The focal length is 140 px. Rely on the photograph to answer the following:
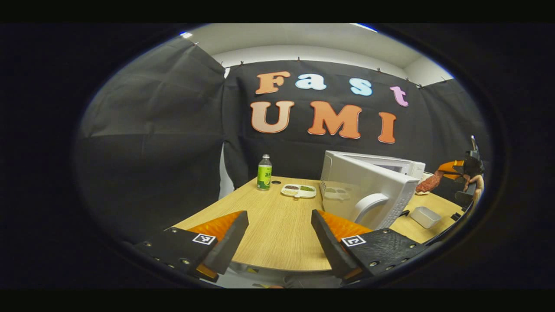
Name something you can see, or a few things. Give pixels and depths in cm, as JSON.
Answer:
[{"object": "table", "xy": [277, 234], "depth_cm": 32.1}, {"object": "microwave oven", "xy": [373, 191], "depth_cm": 16.6}]

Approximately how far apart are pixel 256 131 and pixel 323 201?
0.766 metres

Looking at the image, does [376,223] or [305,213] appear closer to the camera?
[376,223]

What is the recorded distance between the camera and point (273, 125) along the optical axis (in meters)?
0.989

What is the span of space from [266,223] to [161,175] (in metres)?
0.654

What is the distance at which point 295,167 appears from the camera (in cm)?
98.3

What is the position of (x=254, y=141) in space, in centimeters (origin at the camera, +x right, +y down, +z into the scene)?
(-17.4, -15.2, 104.3)

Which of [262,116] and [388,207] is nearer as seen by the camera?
[388,207]

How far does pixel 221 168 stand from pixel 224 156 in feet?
0.427

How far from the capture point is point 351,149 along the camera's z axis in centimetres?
86.3

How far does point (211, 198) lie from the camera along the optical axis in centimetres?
104.0

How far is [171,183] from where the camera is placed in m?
0.648

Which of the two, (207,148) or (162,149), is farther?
(207,148)

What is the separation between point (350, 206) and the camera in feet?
0.769

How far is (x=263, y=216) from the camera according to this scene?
413 millimetres

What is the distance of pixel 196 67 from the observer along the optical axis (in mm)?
690

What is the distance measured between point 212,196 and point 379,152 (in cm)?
138.0

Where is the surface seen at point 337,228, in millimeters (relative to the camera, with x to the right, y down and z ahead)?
(54, 71, 101)
